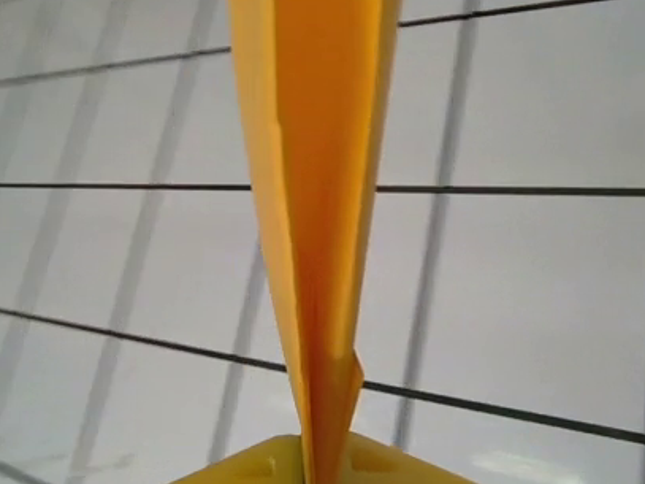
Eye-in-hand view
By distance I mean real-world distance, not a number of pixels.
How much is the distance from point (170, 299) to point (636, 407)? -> 0.255 m
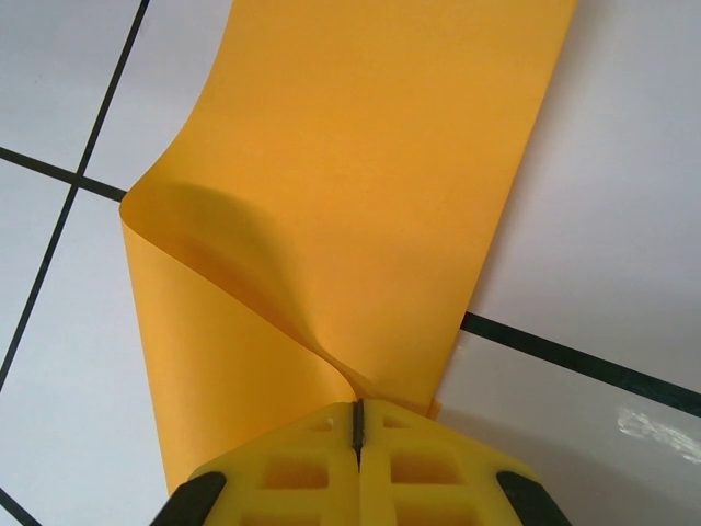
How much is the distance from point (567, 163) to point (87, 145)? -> 0.147 m
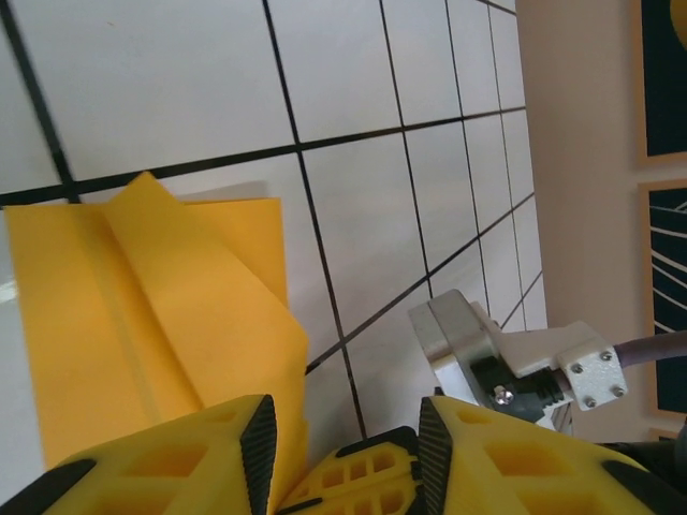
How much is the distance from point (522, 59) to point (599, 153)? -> 0.156 m
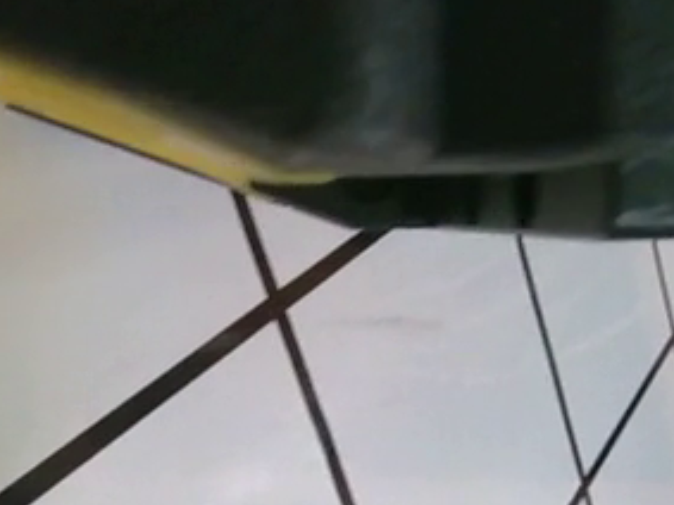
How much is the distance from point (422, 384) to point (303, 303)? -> 0.044 m
